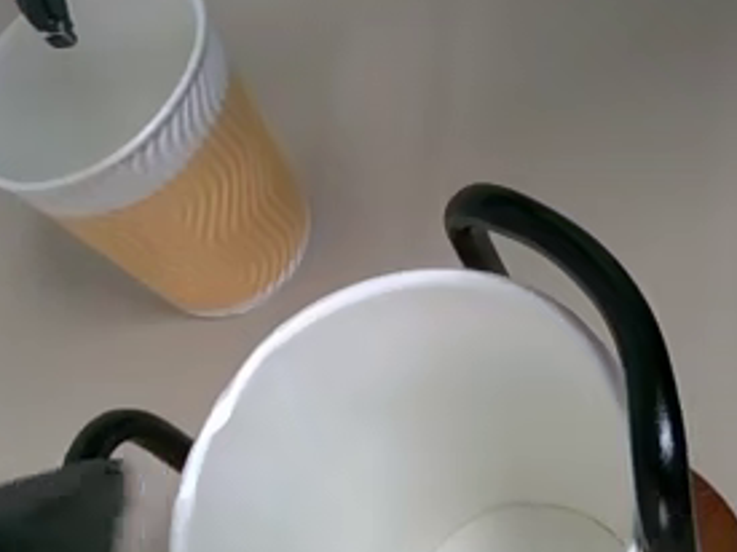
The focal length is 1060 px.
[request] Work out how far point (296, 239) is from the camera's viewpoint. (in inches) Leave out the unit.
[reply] 12.3
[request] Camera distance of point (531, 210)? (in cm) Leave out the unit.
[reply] 15.2
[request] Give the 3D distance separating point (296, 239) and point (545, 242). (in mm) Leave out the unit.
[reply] 170
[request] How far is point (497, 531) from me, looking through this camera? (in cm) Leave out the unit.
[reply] 24.1
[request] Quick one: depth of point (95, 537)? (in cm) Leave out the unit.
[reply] 9.4
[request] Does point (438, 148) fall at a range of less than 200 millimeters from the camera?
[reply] no
